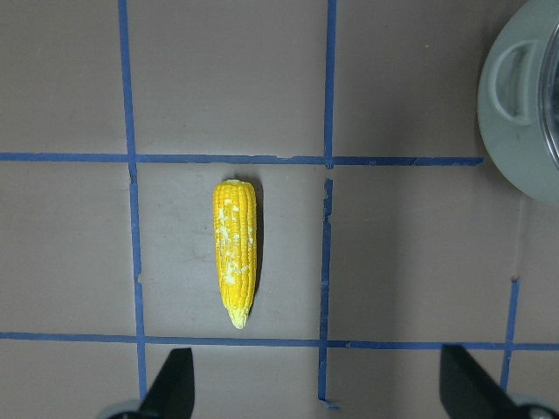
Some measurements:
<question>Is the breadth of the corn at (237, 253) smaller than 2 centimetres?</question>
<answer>no</answer>
